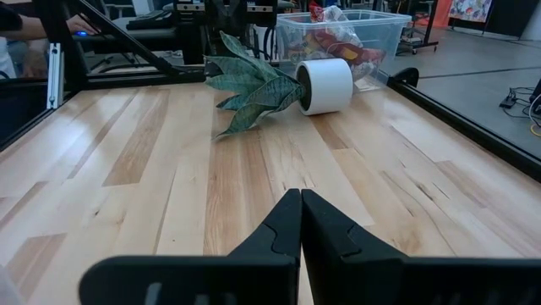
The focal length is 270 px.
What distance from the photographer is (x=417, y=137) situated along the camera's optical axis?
17.50 inches

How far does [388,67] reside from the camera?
62.5cm

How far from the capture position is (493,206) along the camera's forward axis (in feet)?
1.02

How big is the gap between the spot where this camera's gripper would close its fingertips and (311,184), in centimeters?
24.5

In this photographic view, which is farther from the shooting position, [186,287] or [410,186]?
[410,186]

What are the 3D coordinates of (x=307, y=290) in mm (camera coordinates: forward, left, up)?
(224, -27, -110)

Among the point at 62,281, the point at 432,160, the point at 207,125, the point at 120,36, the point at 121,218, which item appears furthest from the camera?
the point at 120,36

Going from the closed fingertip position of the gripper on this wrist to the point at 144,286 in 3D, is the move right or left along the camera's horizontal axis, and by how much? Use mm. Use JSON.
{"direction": "left", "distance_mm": 27}

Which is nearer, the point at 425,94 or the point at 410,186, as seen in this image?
the point at 410,186

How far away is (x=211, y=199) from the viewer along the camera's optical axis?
33.1 cm

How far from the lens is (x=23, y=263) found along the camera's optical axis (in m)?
0.26

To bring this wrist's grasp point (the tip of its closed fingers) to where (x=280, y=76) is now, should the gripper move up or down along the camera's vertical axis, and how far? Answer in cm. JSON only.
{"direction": "up", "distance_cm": 15.4}

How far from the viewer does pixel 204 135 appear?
0.46 m

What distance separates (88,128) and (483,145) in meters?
0.66

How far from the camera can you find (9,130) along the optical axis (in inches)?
19.78

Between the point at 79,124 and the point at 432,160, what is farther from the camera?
the point at 79,124

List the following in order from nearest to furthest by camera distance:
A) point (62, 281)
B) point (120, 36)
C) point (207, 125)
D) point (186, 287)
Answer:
point (186, 287)
point (62, 281)
point (207, 125)
point (120, 36)

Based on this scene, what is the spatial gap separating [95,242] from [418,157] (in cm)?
41.8

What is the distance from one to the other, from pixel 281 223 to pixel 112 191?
340mm

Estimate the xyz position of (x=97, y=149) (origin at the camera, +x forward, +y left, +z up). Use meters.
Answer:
(0.432, 0.280, 0.008)

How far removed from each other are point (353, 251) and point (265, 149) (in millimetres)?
364

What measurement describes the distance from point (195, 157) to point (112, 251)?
0.17 m

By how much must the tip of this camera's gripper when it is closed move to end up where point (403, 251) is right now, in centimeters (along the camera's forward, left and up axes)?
(15.4, -11.4, -7.4)

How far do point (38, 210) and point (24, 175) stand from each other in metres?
0.10

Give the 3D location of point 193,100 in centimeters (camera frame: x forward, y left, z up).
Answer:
(59.6, 17.5, 11.7)

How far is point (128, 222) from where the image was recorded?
0.30 m

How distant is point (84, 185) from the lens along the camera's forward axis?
35.6 cm
